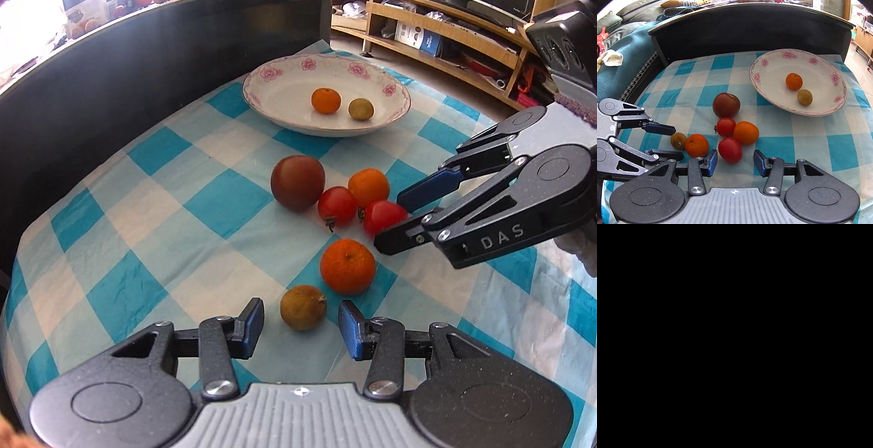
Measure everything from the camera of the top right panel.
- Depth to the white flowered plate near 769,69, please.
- The camera is 23.6 centimeters from the white flowered plate near 769,69.
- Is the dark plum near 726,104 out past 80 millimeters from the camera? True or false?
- True
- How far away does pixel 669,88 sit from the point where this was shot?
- Estimated at 28.0 centimeters.
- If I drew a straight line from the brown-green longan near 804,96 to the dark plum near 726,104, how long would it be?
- I'd say 11.9 centimeters.
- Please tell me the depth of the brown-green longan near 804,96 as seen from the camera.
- Looks like 17.1 centimeters.
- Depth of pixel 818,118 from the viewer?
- Close to 17.4 centimeters.
